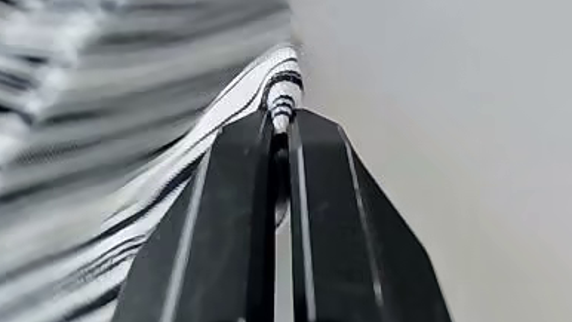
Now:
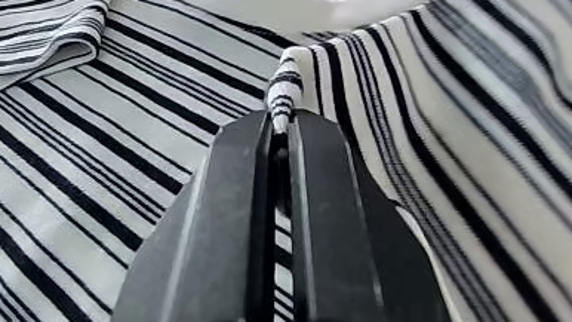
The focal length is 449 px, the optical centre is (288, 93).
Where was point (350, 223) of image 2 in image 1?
on the gripper
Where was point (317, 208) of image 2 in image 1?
on the gripper
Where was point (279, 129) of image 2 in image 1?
on the gripper
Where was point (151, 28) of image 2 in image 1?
out of view
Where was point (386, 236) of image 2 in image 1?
on the gripper
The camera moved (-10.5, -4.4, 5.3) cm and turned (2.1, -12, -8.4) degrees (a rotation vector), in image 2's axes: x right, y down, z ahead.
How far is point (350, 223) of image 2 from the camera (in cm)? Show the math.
In image 1: it moves with the camera, so can't triangulate
Estimated depth ≈ 6.3 cm
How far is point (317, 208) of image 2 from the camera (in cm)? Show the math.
In image 1: it moves with the camera, so can't triangulate
Estimated depth ≈ 6.5 cm
